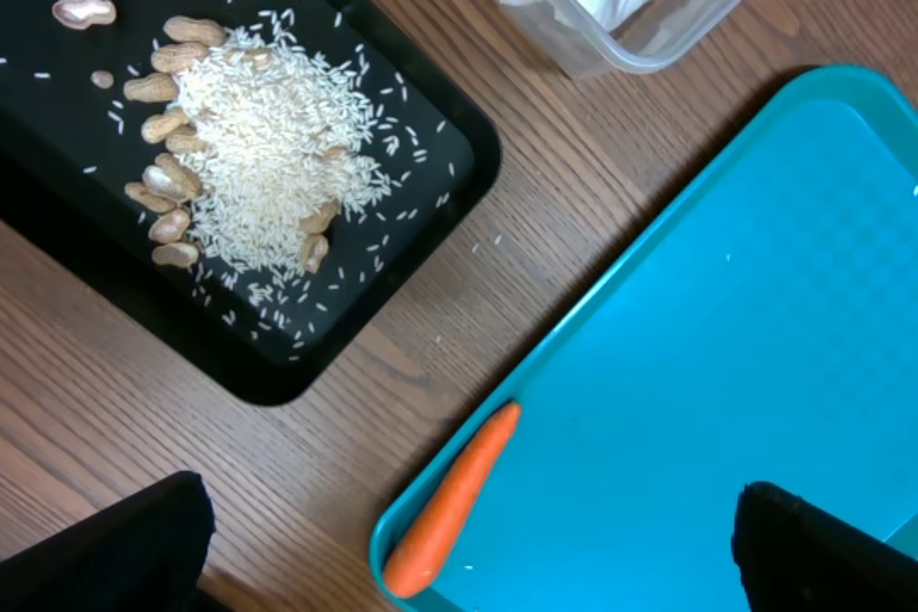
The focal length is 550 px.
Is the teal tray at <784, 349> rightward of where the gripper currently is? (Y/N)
Y.
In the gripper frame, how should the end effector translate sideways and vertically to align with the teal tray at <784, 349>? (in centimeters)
19.2 centimetres right, then 10.1 centimetres down.
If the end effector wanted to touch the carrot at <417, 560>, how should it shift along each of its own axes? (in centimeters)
3.3 centimetres left, then 20.2 centimetres down, then 15.3 centimetres forward.
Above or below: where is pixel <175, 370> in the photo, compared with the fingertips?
Above.
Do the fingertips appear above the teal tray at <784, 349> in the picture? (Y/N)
N.
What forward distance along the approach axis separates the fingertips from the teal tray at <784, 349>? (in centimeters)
22.4 centimetres.
